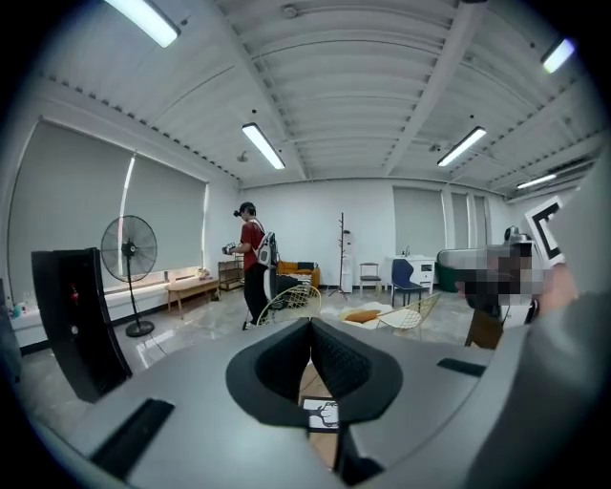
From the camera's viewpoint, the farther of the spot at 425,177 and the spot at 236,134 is the spot at 425,177.
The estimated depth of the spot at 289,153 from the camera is 2.33 m.
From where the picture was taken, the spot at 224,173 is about 3.09 m away.
